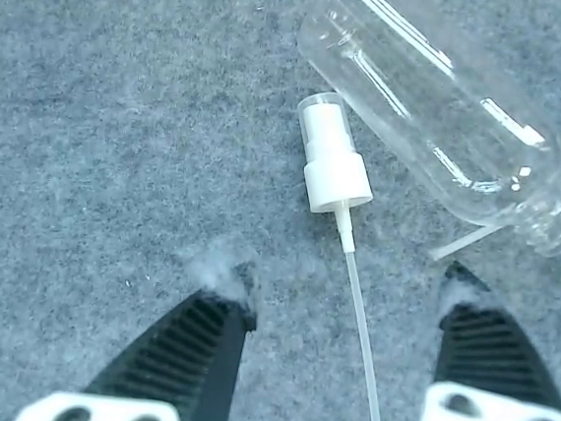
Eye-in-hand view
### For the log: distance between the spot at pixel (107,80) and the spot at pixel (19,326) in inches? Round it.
4

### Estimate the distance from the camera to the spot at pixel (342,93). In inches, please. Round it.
7

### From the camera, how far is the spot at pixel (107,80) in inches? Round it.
8

